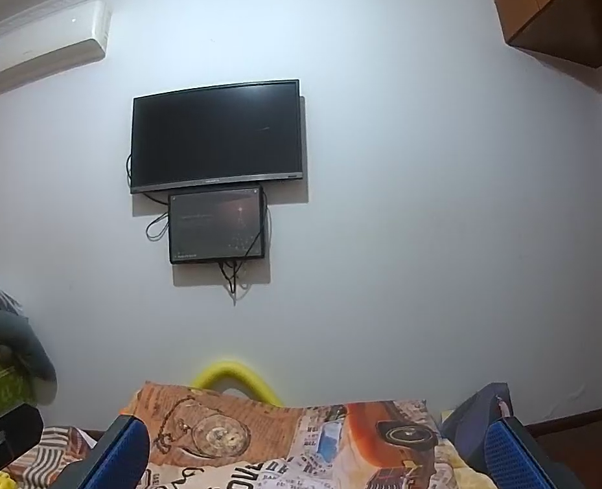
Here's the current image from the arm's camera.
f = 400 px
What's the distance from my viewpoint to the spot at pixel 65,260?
Its depth is about 1.64 meters.
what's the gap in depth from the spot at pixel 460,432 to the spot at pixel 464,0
By about 0.30 meters.
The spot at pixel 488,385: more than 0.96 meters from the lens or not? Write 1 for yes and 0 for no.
1
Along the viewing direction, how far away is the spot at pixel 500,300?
Roughly 1.66 meters.
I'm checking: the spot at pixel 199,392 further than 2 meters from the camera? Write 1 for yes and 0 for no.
0
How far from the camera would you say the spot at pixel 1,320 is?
That's 1.38 meters.
